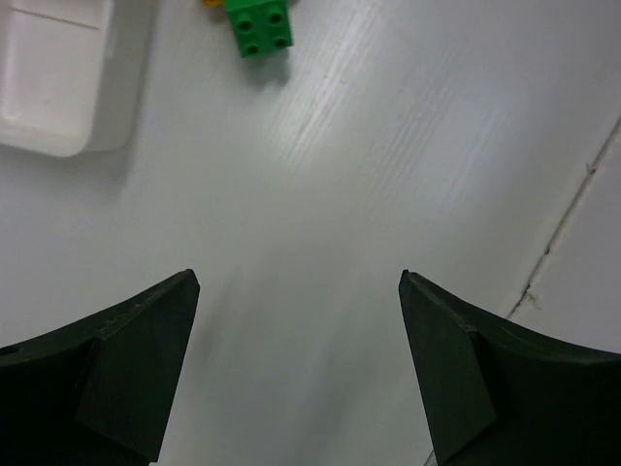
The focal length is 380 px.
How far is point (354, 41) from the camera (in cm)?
24.8
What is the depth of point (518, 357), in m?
0.066
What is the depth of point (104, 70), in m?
0.193
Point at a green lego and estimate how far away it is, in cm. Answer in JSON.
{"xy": [259, 21], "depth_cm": 19.5}
